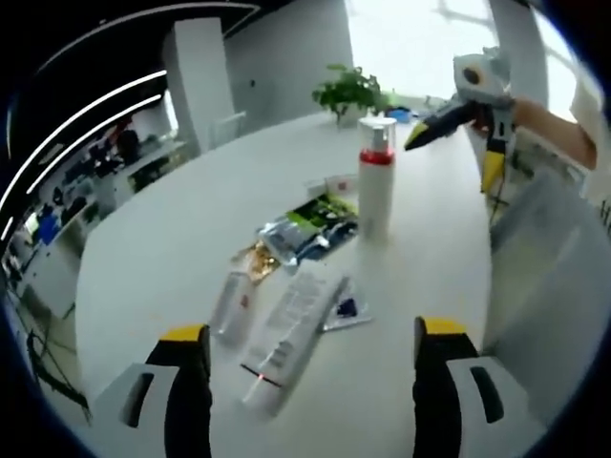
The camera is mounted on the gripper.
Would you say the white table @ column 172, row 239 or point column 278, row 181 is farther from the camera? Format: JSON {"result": "point column 278, row 181"}
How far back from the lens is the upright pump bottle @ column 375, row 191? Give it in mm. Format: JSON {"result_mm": 226}
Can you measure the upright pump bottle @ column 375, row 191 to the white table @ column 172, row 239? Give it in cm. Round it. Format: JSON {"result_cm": 39}
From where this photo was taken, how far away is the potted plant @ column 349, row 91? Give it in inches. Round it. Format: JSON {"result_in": 31}
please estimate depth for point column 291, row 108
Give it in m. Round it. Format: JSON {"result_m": 2.67}
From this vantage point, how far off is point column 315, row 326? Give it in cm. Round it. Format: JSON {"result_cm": 18}
